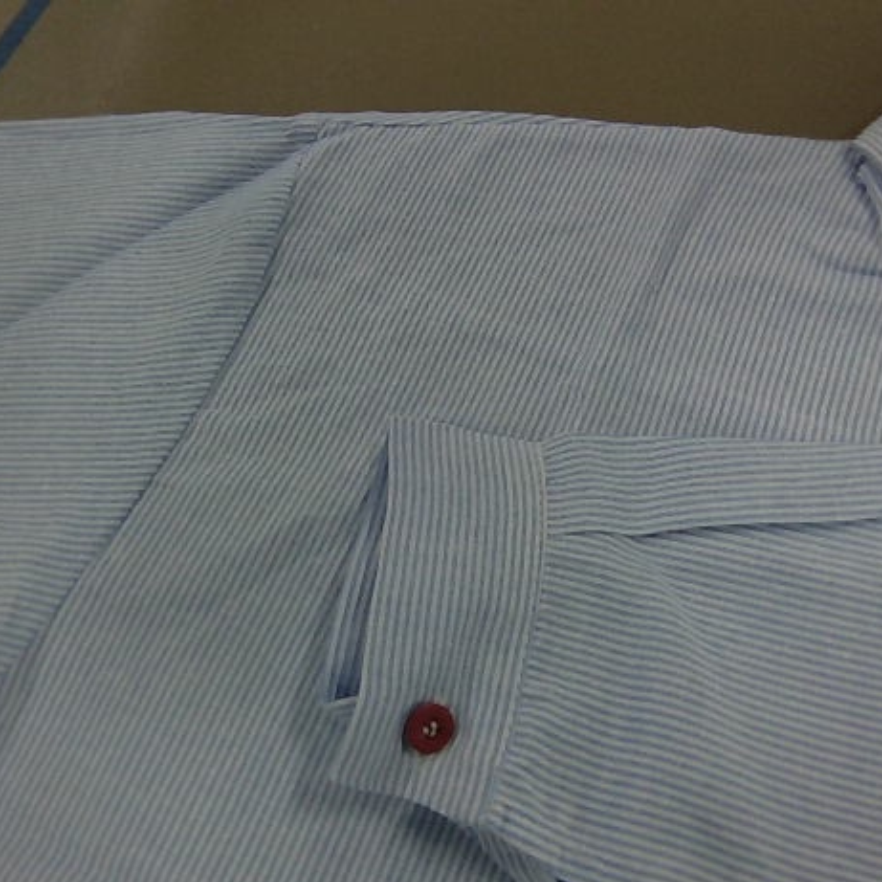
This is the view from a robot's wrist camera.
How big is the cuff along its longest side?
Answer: about 99 millimetres
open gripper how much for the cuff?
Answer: about 52 millimetres
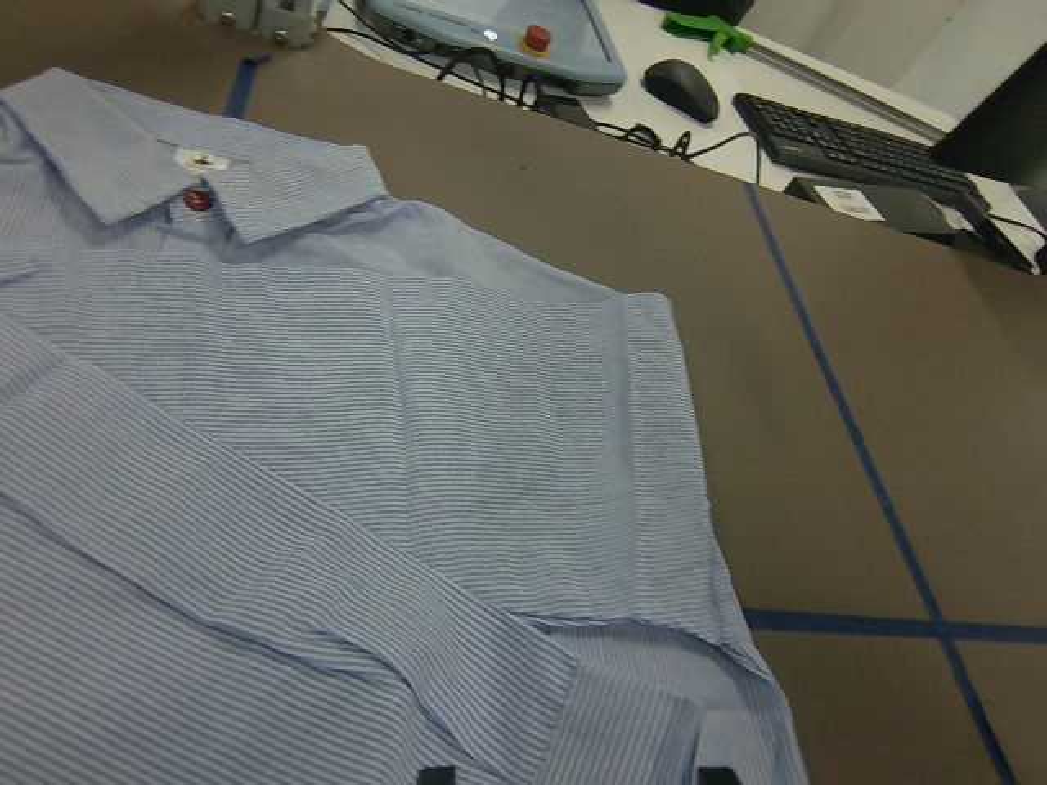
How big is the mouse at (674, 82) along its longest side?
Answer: about 100 millimetres
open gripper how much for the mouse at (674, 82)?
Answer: about 55 millimetres
